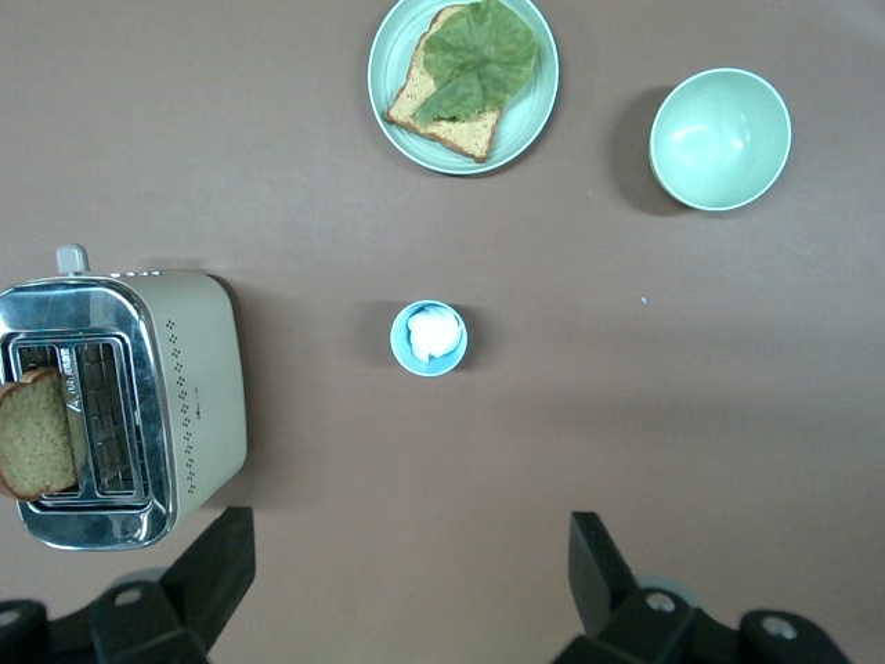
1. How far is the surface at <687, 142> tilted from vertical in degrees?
81
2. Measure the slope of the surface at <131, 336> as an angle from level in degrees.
9
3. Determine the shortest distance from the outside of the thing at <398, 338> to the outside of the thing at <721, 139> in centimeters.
25
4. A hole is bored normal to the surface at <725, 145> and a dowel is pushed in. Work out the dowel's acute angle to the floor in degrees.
76
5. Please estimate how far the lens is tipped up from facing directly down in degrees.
9
